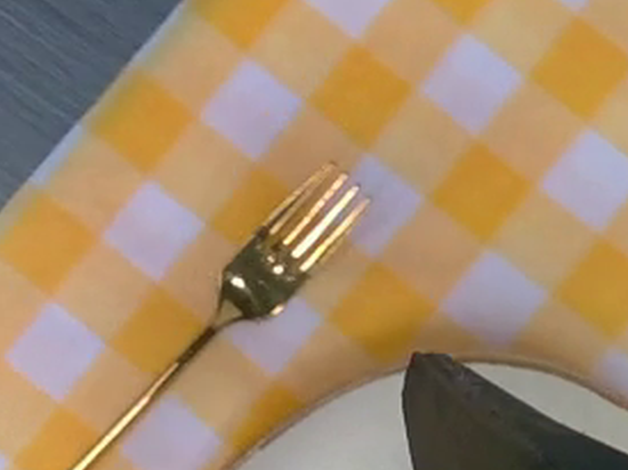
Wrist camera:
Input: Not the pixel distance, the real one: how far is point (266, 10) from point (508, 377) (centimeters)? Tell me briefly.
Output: roughly 14.1 centimetres
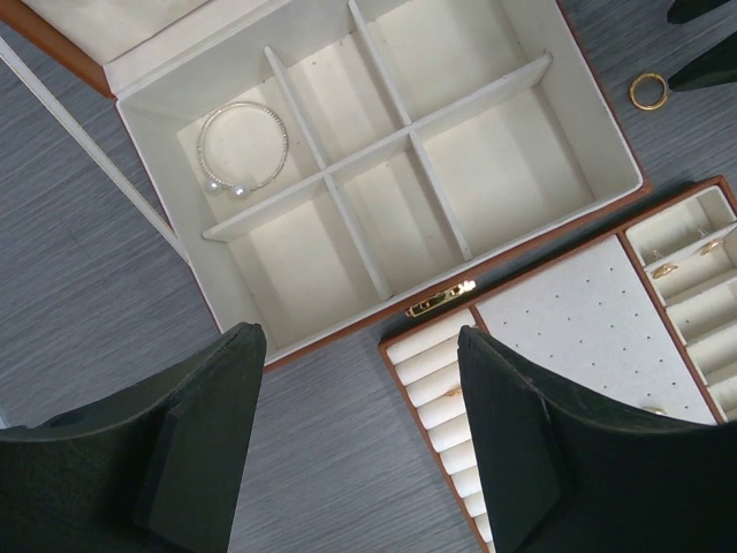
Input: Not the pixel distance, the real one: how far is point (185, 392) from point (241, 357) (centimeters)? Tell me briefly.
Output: roughly 3.5 centimetres
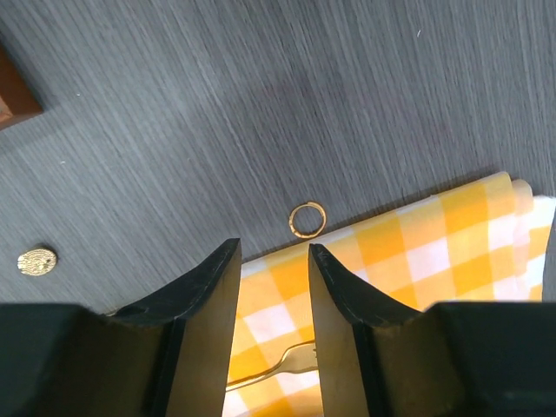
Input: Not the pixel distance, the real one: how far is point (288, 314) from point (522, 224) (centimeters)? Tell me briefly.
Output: roughly 15.2 centimetres
